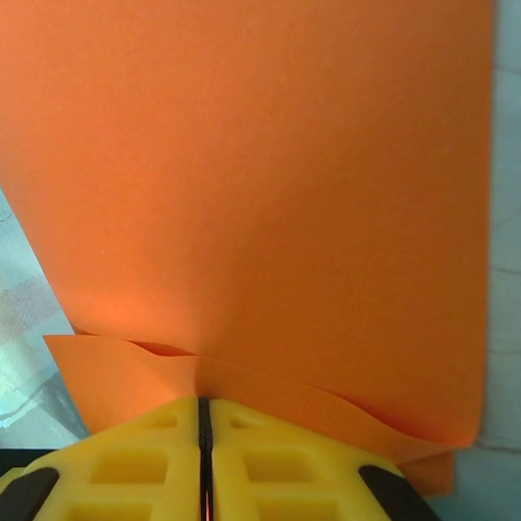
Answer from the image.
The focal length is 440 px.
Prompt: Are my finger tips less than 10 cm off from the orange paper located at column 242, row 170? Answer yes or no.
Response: Yes

